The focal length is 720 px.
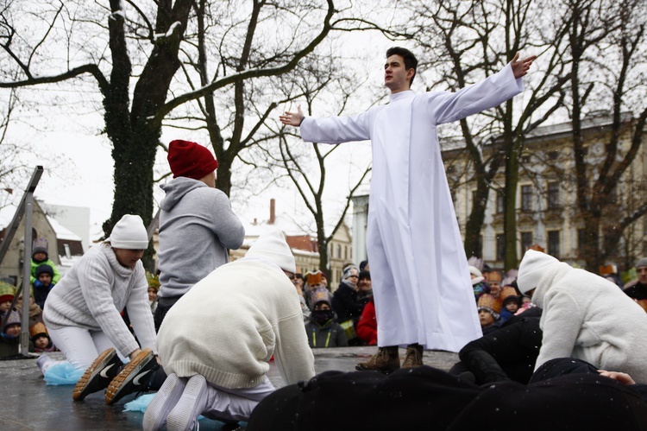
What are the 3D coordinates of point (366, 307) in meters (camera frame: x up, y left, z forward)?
(-1.14, -0.53, 8.88)

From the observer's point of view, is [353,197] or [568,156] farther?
[353,197]

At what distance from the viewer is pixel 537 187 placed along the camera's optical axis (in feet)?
65.1

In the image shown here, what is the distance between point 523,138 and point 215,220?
1540cm

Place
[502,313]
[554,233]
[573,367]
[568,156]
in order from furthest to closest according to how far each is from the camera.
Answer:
[554,233]
[568,156]
[502,313]
[573,367]

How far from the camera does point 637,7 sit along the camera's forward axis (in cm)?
1612

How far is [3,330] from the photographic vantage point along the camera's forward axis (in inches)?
327

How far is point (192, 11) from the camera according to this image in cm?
1545

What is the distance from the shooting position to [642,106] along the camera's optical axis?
58.1 feet

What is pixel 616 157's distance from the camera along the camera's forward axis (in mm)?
19375

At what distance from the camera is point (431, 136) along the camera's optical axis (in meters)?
4.78

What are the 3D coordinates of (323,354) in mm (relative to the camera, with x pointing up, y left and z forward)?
(-1315, 4, 6824)

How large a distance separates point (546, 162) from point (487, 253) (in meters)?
35.7

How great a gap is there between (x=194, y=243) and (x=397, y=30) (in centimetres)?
1237

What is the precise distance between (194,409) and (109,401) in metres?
1.20

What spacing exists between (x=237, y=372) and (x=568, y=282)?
1649mm

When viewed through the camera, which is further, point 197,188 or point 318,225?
point 318,225

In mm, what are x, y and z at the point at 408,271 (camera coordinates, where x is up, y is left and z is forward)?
(-355, -537, 4559)

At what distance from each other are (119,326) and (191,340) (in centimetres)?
181

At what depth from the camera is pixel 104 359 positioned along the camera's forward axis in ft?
14.6

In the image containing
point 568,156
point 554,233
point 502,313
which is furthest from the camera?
point 554,233

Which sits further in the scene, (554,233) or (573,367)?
(554,233)

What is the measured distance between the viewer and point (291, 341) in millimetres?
3316
